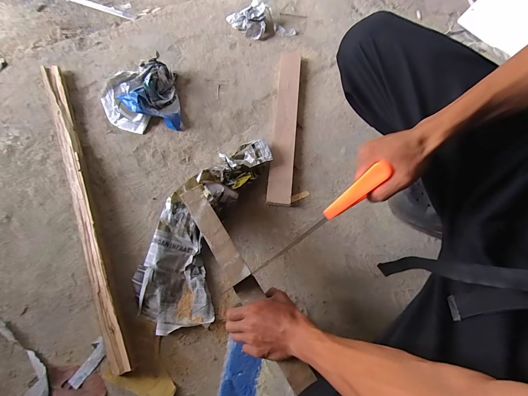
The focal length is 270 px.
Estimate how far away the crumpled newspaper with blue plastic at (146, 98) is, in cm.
71.0
